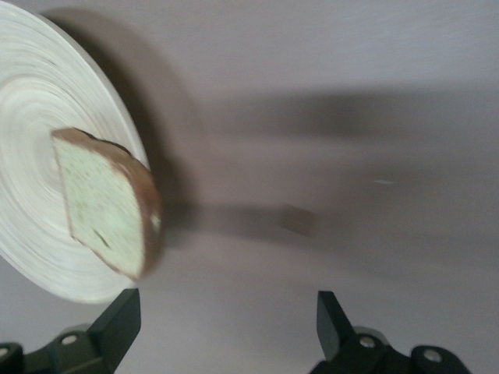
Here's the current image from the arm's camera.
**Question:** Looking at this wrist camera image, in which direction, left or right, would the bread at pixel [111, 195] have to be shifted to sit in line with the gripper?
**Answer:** Right.

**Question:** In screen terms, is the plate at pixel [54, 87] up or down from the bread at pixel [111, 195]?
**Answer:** Up.

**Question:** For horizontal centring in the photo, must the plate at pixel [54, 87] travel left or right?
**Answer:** Right.

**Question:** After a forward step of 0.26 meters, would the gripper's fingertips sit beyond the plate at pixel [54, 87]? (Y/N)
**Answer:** Y.

